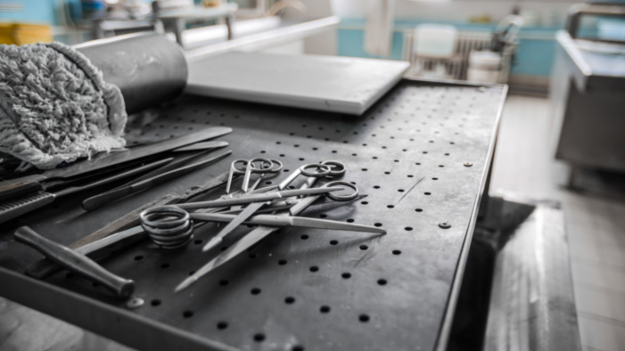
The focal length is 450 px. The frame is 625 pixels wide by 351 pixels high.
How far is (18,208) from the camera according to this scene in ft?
1.89

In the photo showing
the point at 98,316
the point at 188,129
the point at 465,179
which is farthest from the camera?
the point at 188,129

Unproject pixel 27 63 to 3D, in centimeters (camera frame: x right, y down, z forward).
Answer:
(-45, -17, 71)

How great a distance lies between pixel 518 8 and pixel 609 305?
4.03m

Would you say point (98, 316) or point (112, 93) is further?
point (112, 93)

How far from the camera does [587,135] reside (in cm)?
236

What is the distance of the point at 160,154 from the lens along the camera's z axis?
783mm

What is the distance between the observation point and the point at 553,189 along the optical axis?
2.43 metres

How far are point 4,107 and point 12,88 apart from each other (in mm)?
30

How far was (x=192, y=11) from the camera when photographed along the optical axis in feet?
7.70

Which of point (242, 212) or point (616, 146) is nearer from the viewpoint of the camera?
point (242, 212)

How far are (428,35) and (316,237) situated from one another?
4271 mm

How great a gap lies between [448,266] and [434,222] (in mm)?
103

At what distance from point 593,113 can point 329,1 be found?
395 cm

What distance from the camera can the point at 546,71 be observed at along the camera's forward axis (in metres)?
4.74

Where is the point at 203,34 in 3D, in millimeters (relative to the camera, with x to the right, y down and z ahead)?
(-640, -831, 2666)

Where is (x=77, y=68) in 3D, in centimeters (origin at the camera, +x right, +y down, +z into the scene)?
(-41, -19, 78)

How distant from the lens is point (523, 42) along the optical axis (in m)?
4.72

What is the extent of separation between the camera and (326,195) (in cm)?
66

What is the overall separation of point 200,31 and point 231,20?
537 millimetres

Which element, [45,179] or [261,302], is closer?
[261,302]

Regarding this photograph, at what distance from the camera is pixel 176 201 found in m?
0.63

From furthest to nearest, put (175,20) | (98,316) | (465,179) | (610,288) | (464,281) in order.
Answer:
(175,20) > (610,288) > (464,281) > (465,179) > (98,316)
